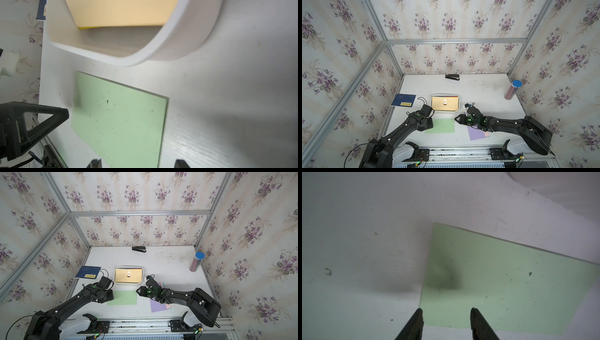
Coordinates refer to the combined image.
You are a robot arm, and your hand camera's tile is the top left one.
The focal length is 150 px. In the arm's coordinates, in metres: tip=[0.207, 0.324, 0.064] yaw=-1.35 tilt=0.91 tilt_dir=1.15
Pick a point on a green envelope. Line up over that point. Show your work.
Green envelope: pixel (119, 125)
Going straight down, the gripper lands at: (183, 143)
Gap right in the image ≈ -0.093 m
Gap up in the image ≈ -0.002 m
Image right, in the arm's axes = (cos(yaw), sin(yaw)) = (cos(-1.35), sin(-1.35)) = (0.219, -0.976)
Image up, in the arm's axes = (-sin(yaw), cos(yaw)) = (0.976, 0.219)
Move = gap right × image right + gap up × image up = -0.093 × (0.219, -0.976) + (-0.002) × (0.976, 0.219) = (-0.022, 0.090) m
Goal = tip + move = (0.207, 0.324) + (-0.022, 0.090) = (0.185, 0.414) m
Distance to move = √((-0.022)² + 0.090²) = 0.093 m
Lined up already (within 0.02 m)? 0.093 ≥ 0.02, so no
